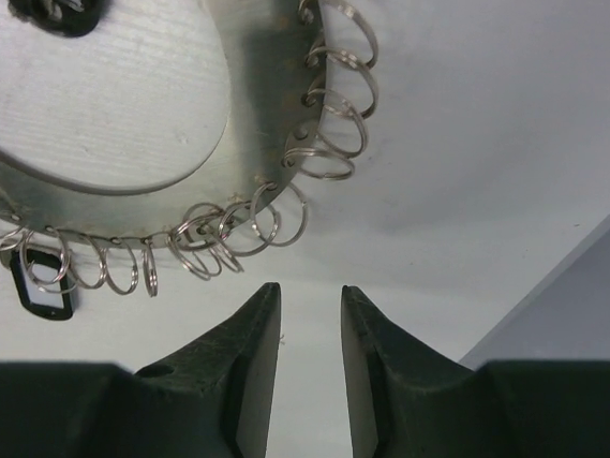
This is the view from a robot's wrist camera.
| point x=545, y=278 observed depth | 0.204 m |
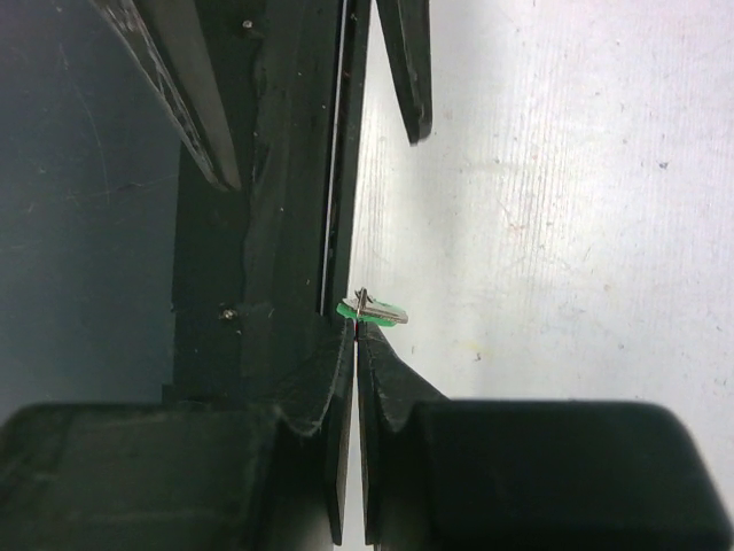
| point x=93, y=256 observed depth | 0.413 m |
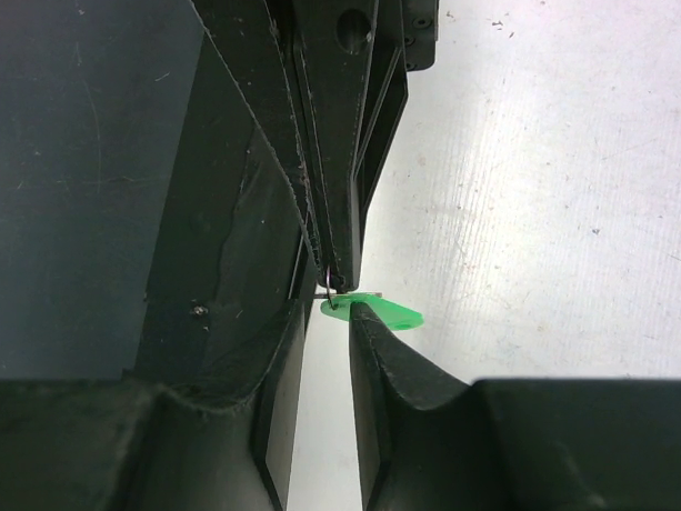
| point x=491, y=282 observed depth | 0.373 m |
